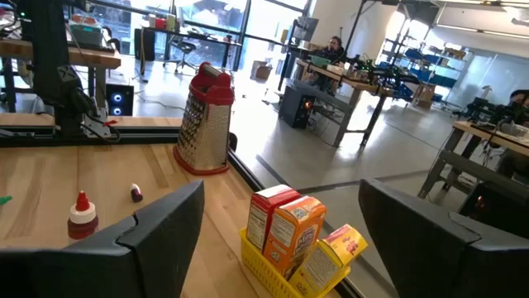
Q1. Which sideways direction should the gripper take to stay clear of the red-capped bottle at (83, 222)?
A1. right

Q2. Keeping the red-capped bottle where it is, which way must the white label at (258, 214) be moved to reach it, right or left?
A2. left

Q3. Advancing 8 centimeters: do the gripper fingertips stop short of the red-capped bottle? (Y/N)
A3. Y

